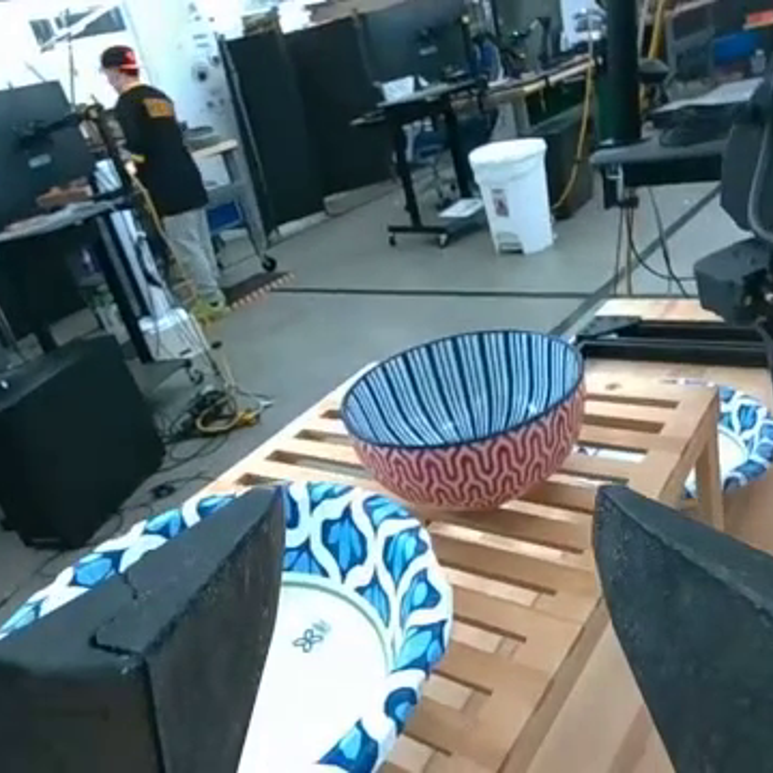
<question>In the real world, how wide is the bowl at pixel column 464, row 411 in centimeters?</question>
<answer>11.2</answer>
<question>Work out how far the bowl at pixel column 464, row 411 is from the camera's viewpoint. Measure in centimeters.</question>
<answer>39.3</answer>
